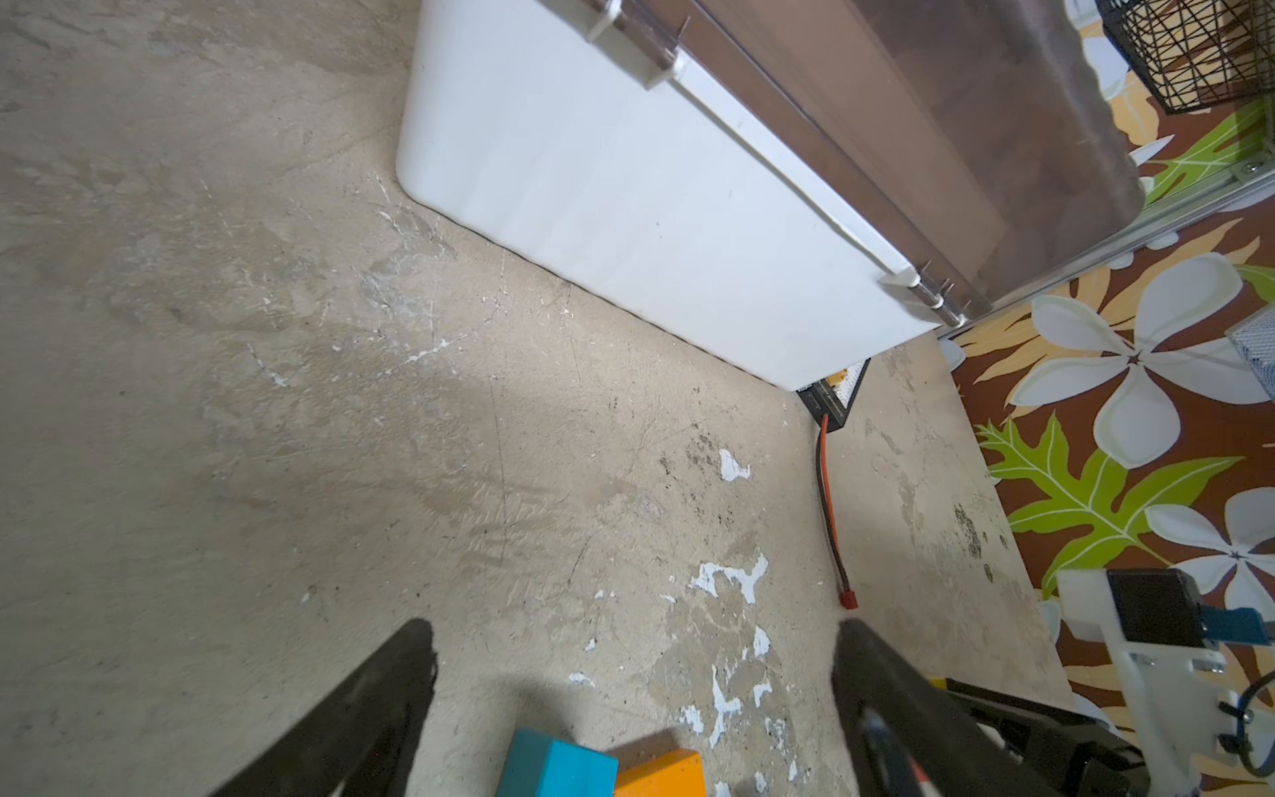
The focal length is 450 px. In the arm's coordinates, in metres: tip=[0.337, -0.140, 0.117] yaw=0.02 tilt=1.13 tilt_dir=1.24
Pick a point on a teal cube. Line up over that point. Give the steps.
Teal cube: pixel (551, 768)
Where the gripper would land: (462, 669)
Gap right in the picture ≈ 0.024 m
Gap up in the picture ≈ -0.026 m
Picture right, in the arm's axes = (cos(yaw), sin(yaw)) = (cos(0.02), sin(0.02)) = (1.000, 0.020)
Picture up, in the arm's axes = (-sin(yaw), cos(yaw)) = (-0.020, 1.000)
Move = gap right × picture right + gap up × picture up = 0.024 × (1.000, 0.020) + (-0.026) × (-0.020, 1.000) = (0.025, -0.026) m
New position = tip + move = (0.337, -0.140) + (0.025, -0.026) = (0.362, -0.166) m
Length of the move = √(0.025² + (-0.026)²) = 0.036 m
Lined up before moving (within 0.02 m)? 0.036 ≥ 0.02, so no
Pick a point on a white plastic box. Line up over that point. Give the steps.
White plastic box: pixel (604, 175)
Where the gripper would land: (462, 669)
Gap right in the picture ≈ 0.000 m
Gap up in the picture ≈ 0.176 m
Picture right, in the arm's axes = (cos(yaw), sin(yaw)) = (cos(0.02), sin(0.02)) = (1.000, 0.020)
Picture up, in the arm's axes = (-sin(yaw), cos(yaw)) = (-0.020, 1.000)
Move = gap right × picture right + gap up × picture up = 0.000 × (1.000, 0.020) + 0.176 × (-0.020, 1.000) = (-0.004, 0.176) m
New position = tip + move = (0.337, -0.140) + (-0.004, 0.176) = (0.333, 0.036) m
Length of the move = √((-0.004)² + 0.176²) = 0.176 m
Lined up before moving (within 0.02 m)? 0.176 ≥ 0.02, so no
